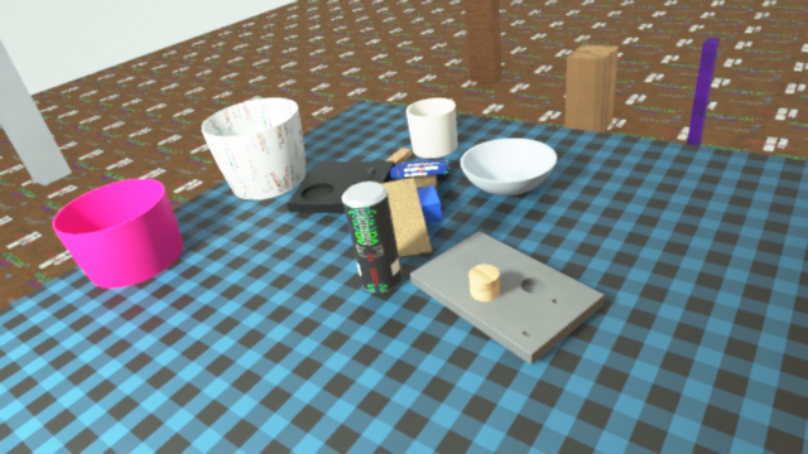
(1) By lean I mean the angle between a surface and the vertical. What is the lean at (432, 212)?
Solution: 0 deg
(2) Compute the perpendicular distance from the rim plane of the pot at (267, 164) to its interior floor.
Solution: 12.2 centimeters
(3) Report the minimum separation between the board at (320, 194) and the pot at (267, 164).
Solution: 1.6 centimeters
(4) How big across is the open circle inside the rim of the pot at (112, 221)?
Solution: 14.7 centimeters
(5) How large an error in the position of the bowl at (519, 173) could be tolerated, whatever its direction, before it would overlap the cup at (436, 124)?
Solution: 8.5 centimeters
